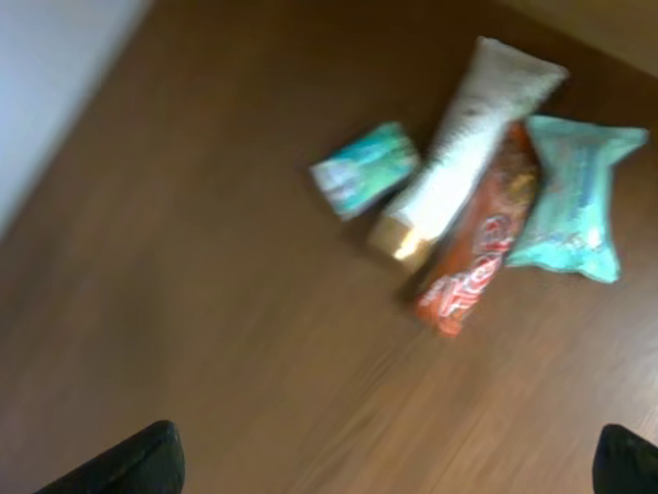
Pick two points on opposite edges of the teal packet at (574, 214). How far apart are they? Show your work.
True size: about 12.0 cm
Edge pixels: (566, 272), (587, 124)
Size in the image = sqrt((587 - 566)^2 + (272 - 124)^2) = 149 px
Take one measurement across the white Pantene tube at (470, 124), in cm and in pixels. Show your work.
True size: about 21.1 cm
Edge pixels: (376, 247), (525, 53)
Size in the image = sqrt((525 - 376)^2 + (247 - 53)^2) = 245 px
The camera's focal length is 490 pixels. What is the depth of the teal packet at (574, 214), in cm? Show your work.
Depth = focal length * true size / size in the image = 490 * 12.0 / 149 = 39.5 cm
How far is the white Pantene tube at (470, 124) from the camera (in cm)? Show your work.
Depth = focal length * true size / size in the image = 490 * 21.1 / 245 = 42.2 cm
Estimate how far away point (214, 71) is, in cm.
49.0
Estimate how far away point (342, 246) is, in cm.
44.6
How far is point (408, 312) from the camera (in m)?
0.429
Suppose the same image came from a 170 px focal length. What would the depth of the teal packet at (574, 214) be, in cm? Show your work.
Depth = focal length * true size / size in the image = 170 * 12.0 / 149 = 13.7 cm
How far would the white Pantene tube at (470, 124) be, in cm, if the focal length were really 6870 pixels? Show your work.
Depth = focal length * true size / size in the image = 6870 * 21.1 / 245 = 591.7 cm
